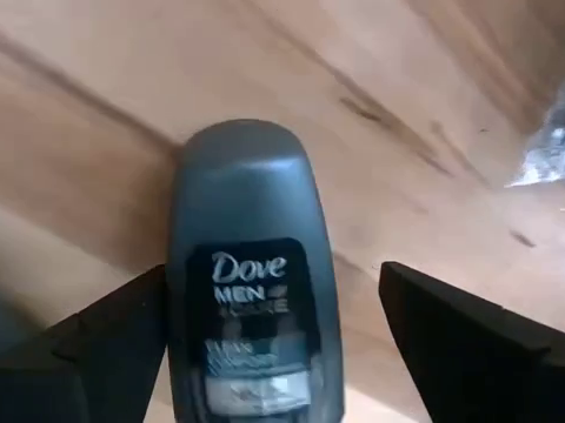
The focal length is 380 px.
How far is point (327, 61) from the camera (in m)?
0.088
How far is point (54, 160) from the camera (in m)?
0.099
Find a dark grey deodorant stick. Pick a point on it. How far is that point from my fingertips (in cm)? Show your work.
Where the fingertips would meet: at (284, 276), depth ≈ 10.9 cm
Dark grey deodorant stick: at (254, 316), depth ≈ 8.2 cm
Forward = object depth - fingertip depth = 8.2 - 10.9 = -2.7 cm
Right of the fingertips ≈ -0.9 cm
Down from the fingertips ≈ 0.4 cm
Total distance = √(forward² + right² + down²) = √((-2.7)² + (-0.9)² + 0.4²) = 2.9 cm
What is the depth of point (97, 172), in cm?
10.1
